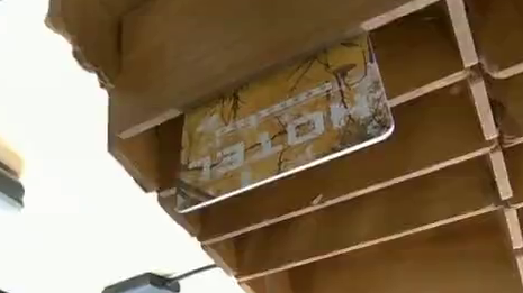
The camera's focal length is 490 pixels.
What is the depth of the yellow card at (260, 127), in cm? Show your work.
Actual size ≈ 5.4 cm
Edge pixels: (179, 158), (382, 83)
Size in the image = √((382 − 179)² + (158 − 83)²) = 216 px
Depth = focal length × actual size / size in the image = 490 × 5.4 / 216 = 12.2 cm
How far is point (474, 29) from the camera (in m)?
0.129
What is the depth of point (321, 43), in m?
0.123
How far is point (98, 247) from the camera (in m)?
0.427
